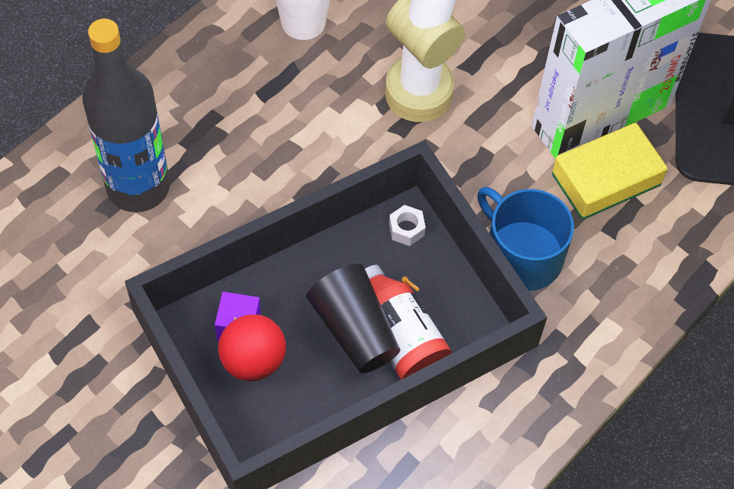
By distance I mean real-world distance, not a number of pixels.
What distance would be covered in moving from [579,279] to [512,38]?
349 mm

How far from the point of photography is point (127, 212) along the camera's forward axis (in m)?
1.671

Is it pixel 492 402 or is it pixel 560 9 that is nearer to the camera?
pixel 492 402

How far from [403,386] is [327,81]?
17.90 inches

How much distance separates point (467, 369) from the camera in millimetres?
1539

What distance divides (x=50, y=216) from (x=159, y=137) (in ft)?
0.599

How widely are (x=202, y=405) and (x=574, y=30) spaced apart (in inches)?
22.29

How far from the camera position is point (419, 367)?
5.050 feet

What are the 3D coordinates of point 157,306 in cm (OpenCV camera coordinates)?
(-23.6, 6.9, 160.1)

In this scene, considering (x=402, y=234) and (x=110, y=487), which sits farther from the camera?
(x=402, y=234)

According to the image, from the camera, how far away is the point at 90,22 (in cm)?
269.5

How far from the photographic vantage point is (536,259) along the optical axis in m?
1.570

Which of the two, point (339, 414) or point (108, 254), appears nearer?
point (339, 414)

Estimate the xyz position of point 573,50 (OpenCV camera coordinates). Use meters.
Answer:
(0.226, -0.212, 1.551)

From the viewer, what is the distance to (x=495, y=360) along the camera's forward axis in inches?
61.54

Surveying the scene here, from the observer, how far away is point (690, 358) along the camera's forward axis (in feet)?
7.854

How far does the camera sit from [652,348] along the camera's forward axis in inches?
63.22
